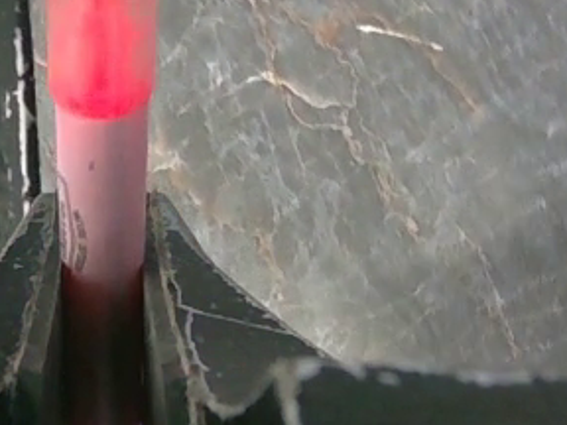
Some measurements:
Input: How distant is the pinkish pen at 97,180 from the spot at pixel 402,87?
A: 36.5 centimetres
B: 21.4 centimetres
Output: B: 21.4 centimetres
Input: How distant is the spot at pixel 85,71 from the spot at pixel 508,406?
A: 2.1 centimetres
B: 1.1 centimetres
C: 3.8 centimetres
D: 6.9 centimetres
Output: D: 6.9 centimetres
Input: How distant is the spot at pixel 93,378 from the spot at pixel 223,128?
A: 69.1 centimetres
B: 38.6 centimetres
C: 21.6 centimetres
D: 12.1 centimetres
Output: C: 21.6 centimetres
